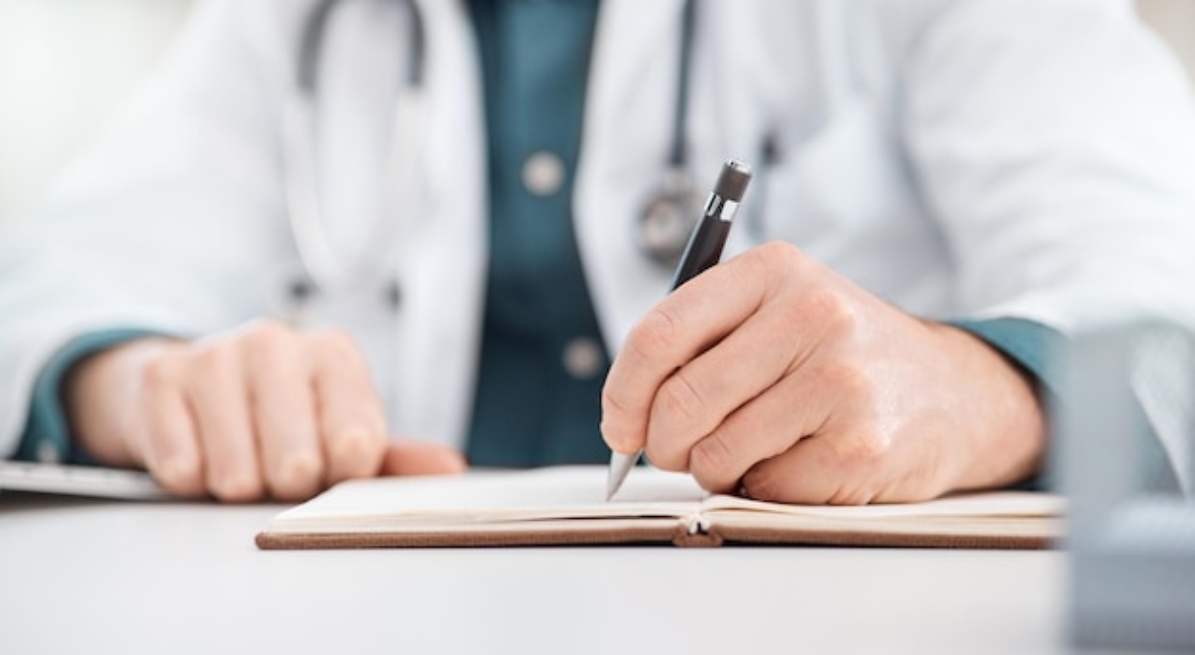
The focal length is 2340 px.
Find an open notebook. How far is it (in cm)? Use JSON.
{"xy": [640, 512], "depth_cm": 80.1}
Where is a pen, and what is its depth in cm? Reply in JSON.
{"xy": [690, 270], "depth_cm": 84.1}
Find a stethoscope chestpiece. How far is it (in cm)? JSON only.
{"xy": [669, 218], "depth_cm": 125.8}
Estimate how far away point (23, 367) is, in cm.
112.9
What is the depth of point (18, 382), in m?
1.123
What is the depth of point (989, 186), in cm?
119.4
